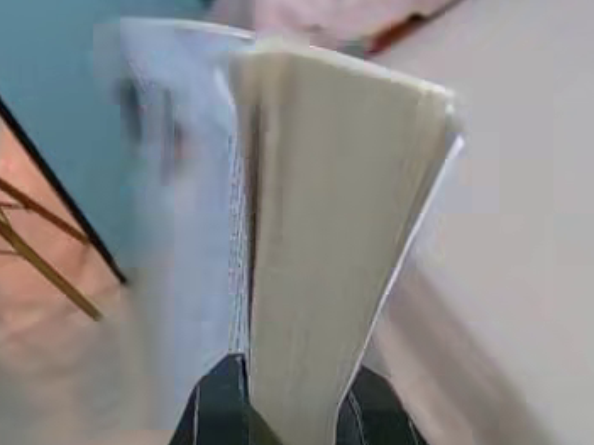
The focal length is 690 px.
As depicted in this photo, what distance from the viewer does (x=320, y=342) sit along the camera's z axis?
0.271 ft

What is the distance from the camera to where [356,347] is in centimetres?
8.2

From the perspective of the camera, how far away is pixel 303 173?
0.261 ft

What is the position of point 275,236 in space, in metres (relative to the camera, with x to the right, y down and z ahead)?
(-0.003, 0.002, 0.081)

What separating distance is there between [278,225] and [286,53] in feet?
0.064

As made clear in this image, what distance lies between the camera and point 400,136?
7.8 cm

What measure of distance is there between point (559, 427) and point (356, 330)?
0.325 metres

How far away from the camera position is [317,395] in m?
0.084

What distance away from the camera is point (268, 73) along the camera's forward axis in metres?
0.079

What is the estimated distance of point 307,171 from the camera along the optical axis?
3.13 inches

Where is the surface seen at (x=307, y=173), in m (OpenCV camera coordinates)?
(0.001, -0.006, 0.080)

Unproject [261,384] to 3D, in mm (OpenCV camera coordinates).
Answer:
(-5, 20, 84)

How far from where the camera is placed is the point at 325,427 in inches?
3.32

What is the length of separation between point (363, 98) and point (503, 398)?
35.6cm

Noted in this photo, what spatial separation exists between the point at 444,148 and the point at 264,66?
0.072 ft

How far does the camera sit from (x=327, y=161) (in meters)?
0.079
